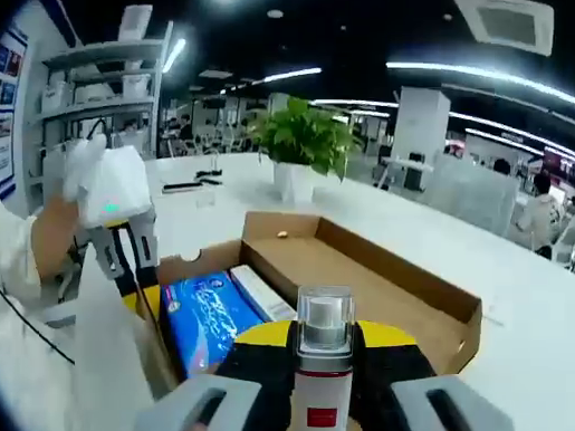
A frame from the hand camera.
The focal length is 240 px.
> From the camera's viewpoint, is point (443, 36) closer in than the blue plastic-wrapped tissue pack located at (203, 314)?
No
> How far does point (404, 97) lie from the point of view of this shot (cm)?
About 425.4 cm
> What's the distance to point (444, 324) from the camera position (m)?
About 0.213 m
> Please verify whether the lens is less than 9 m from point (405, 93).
Yes
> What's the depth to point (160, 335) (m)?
About 0.227 m
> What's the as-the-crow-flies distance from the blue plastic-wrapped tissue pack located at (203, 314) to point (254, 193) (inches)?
About 26.2 in
